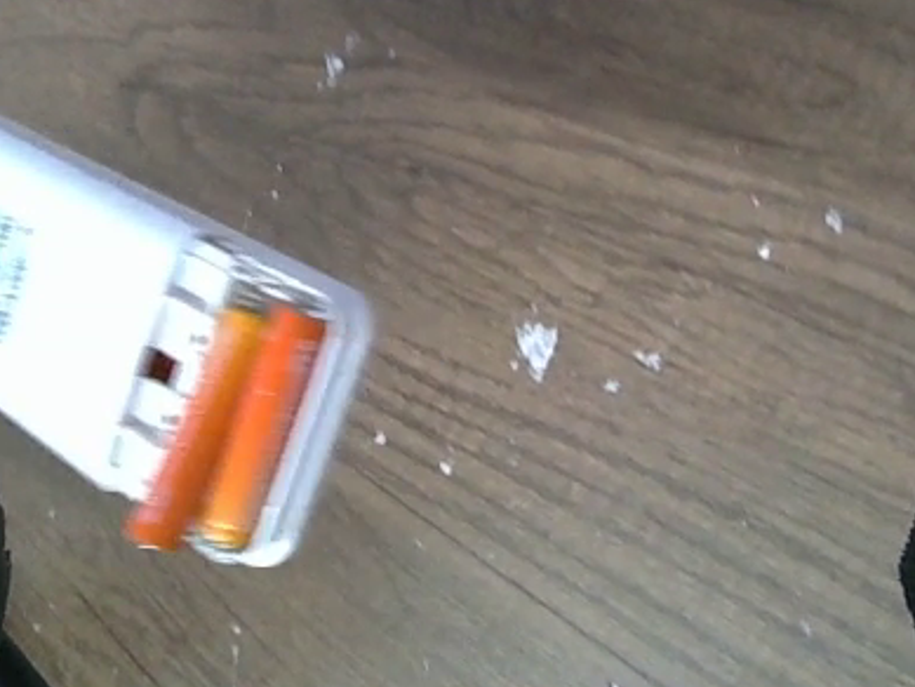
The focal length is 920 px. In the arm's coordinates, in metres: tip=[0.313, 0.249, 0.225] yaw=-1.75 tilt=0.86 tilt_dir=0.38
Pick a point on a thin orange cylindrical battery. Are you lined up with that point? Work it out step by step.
Thin orange cylindrical battery: at (156, 525)
Spot straight below the gripper: (867, 482)
Gap right in the image ≈ -0.083 m
Gap up in the image ≈ -0.004 m
Image right, in the arm's axes = (cos(yaw), sin(yaw)) = (cos(-1.75), sin(-1.75)) = (-0.178, -0.984)
Image up, in the arm's axes = (-sin(yaw), cos(yaw)) = (0.984, -0.178)
Move = gap right × image right + gap up × image up = -0.083 × (-0.178, -0.984) + (-0.004) × (0.984, -0.178) = (0.011, 0.082) m
New position = tip + move = (0.313, 0.249) + (0.011, 0.082) = (0.324, 0.331) m
Distance to move = √(0.011² + 0.082²) = 0.083 m
Lined up (within 0.02 m)? 0.083 ≥ 0.02, so no
